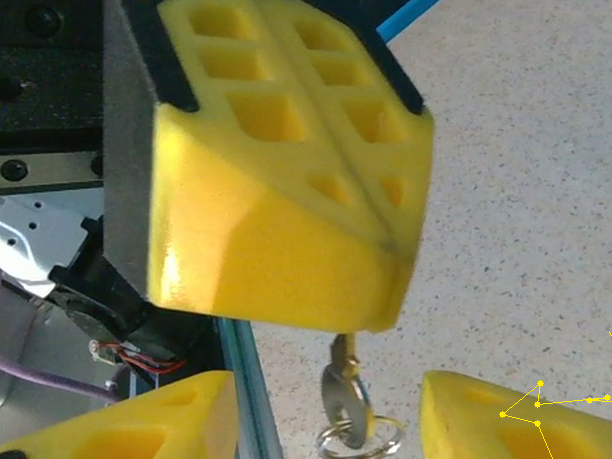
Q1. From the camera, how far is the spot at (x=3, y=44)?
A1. 100 mm

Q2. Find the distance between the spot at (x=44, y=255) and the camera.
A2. 393 mm

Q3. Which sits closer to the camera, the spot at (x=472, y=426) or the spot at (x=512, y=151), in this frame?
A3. the spot at (x=472, y=426)

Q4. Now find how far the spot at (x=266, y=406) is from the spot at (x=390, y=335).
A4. 114 mm

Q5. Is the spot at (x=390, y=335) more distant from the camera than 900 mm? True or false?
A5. false

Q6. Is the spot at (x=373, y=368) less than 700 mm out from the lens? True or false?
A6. true

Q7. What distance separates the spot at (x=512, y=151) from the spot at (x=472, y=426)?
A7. 380 mm

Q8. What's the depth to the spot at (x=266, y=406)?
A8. 408 mm

